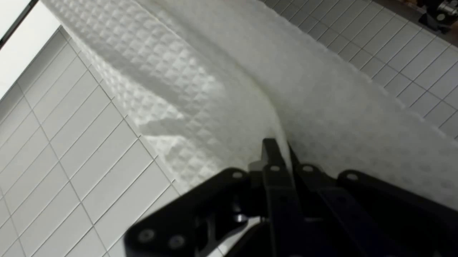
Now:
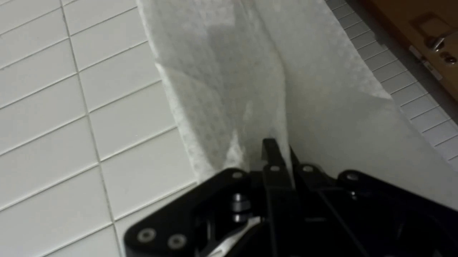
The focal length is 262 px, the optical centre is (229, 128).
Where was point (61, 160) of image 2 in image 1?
hidden
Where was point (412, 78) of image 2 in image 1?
[403, 20]
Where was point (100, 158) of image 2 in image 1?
hidden
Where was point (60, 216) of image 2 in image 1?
hidden
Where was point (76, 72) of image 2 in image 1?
[153, 160]
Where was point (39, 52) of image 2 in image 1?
[125, 154]
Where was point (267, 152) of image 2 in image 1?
on the gripper
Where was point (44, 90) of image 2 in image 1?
[140, 178]
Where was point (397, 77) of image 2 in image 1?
[388, 24]
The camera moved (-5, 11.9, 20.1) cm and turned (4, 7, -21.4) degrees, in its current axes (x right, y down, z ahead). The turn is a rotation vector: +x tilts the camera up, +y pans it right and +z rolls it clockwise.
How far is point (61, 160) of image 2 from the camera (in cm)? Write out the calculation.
Match in image 1: hidden, so can't triangulate
Depth by eye ~ 34.9 cm
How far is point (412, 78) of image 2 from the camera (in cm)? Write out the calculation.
Match in image 1: (403, 20)
Lens distortion: small
Without the rotation = (403, 20) rotated by (-4, -7, 21.4) degrees = (379, 106)
Parallax in x = 379 - 412 = -33 px
Pixels from centre = 379 - 229 = 150 px
Depth = (focal length * move right - pixels from centre * move ahead) / parallax = (262 * (-5) - 150 * 20.1) / (-33) = (-1310 - 3015) / (-33) = -4325 / (-33) = 131.1 cm
